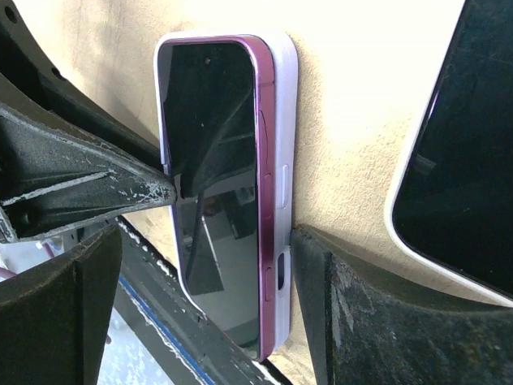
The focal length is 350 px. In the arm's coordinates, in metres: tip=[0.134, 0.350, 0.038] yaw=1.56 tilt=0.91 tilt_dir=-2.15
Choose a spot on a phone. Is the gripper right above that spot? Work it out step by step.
Phone: pixel (226, 74)
Going straight down, the gripper lands at: (223, 223)
Gap right in the image ≈ 0.001 m
Gap up in the image ≈ 0.063 m
Image right, in the arm's axes = (cos(yaw), sin(yaw)) = (cos(1.56), sin(1.56)) = (0.011, 1.000)
Image up, in the arm's axes = (-sin(yaw), cos(yaw)) = (-1.000, 0.011)
Move = gap right * image right + gap up * image up = 0.001 * (0.011, 1.000) + 0.063 * (-1.000, 0.011) = (-0.063, 0.002) m
New position = tip + move = (0.134, 0.350) + (-0.063, 0.002) = (0.071, 0.352) m
Distance to move = sqrt((-0.063)^2 + 0.002^2) = 0.063 m
Lined up (within 0.02 m)? 0.063 >= 0.02, so no
